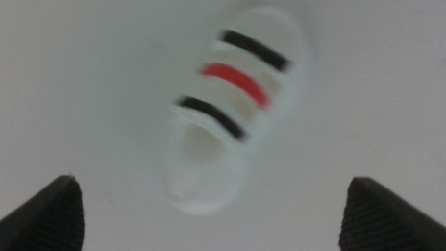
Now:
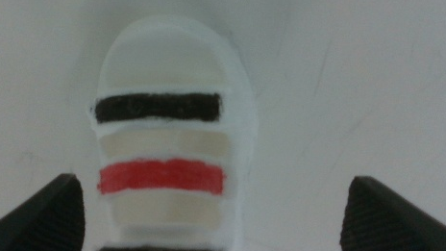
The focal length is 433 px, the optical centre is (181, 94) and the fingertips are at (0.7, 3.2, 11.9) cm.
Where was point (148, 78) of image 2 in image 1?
[258, 35]
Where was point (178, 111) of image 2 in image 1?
[264, 56]
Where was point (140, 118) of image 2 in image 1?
[243, 49]
